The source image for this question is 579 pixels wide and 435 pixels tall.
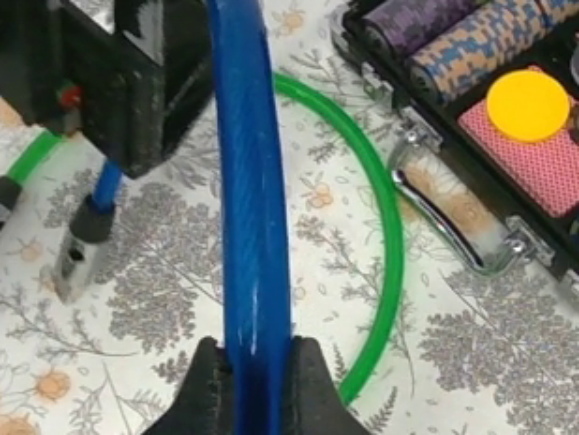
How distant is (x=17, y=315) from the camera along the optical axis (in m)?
0.512

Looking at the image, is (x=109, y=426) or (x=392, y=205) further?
(x=392, y=205)

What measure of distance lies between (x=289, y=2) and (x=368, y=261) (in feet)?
0.689

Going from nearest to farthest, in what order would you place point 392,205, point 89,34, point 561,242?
1. point 89,34
2. point 561,242
3. point 392,205

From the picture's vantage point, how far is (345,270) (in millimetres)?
503

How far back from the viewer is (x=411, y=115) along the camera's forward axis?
0.502 meters

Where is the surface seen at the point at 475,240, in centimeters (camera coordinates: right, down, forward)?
(11.4, 1.5, 50.3)

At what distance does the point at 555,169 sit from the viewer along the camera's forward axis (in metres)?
0.494

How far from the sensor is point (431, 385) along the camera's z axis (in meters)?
0.467

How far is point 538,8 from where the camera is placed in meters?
0.519

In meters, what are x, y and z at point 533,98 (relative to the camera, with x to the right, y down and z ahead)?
(0.150, -0.073, 0.510)

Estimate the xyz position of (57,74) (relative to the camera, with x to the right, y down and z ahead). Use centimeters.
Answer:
(-7.5, -4.6, 26.1)

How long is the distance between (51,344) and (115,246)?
0.074 metres

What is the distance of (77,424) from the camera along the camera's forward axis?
47.7 centimetres

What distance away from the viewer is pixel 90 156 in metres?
0.557

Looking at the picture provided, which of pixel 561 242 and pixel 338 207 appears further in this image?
pixel 338 207

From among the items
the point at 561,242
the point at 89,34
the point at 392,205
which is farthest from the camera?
the point at 392,205

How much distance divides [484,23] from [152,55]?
12.79 inches

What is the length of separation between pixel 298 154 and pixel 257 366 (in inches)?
16.43

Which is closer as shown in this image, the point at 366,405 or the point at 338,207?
the point at 366,405

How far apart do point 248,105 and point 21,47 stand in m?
0.127

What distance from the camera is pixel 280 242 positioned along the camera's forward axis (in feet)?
0.462

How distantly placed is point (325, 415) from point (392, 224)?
0.404 metres
